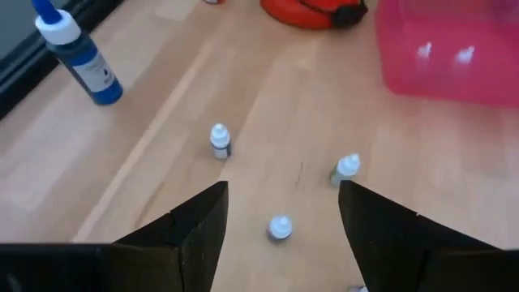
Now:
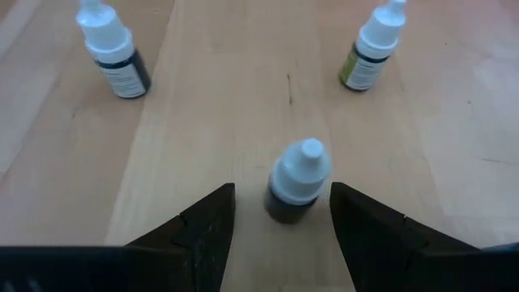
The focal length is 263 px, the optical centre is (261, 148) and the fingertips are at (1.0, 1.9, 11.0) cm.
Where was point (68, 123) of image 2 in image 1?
[190, 165]
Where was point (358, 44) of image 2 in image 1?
[337, 166]
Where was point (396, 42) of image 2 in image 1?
[354, 173]
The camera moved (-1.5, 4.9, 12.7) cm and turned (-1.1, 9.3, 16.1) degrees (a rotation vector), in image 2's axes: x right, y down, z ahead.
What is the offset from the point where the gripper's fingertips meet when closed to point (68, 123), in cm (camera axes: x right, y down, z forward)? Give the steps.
Match in image 1: (190, 165)
Lens distortion: small
Without the rotation = (190, 165) rotated by (1.1, -9.3, -16.1) degrees = (150, 187)
Parallax in x = 150 − 68 = 82 px
Pixels from centre = 150 − 261 = -111 px
Depth = (focal length × move right − pixels from centre × move ahead) ÷ parallax = (263 × (-1.5) − (-111) × 12.7) ÷ 82 = (-394.5 − (-1409.7)) ÷ 82 = 1015.2 ÷ 82 = 12.4 cm
Right of the camera = (x − centre x) × depth ÷ focal length = (68 − 261) × 12.4 ÷ 263 = -9.1 cm
Down from the camera = (y − centre y) × depth ÷ focal length = (123 − 148) × 12.4 ÷ 263 = -1.2 cm
From the fingertips = (right, down, depth) − fingertips = (-9.1, -1.2, 12.4) − (1.0, 1.9, 11.0) = (-10.1, -3.1, 1.4) cm
Between the fingers? no
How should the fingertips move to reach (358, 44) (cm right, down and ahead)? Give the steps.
Match in image 1: (337, 166)
Lens distortion: small
Without the rotation = (337, 166) rotated by (1.1, -9.3, -16.1) degrees = (294, 145)
Parallax in y = 145 − 44 = 101 px
Pixels from centre = 145 − 148 = -3 px
Depth = (focal length × move down − pixels from centre × move ahead) ÷ parallax = (263 × 4.9 − (-3) × 12.7) ÷ 101 = (1288.7 − (-38.1)) ÷ 101 = 1326.8 ÷ 101 = 13.1 cm
Right of the camera = (x − centre x) × depth ÷ focal length = (358 − 261) × 13.1 ÷ 263 = 4.8 cm
Down from the camera = (y − centre y) × depth ÷ focal length = (44 − 148) × 13.1 ÷ 263 = -5.2 cm
From the fingertips = (right, down, depth) − fingertips = (4.8, -5.2, 13.1) − (1.0, 1.9, 11.0) = (3.8, -7.1, 2.1) cm
Between the fingers? no
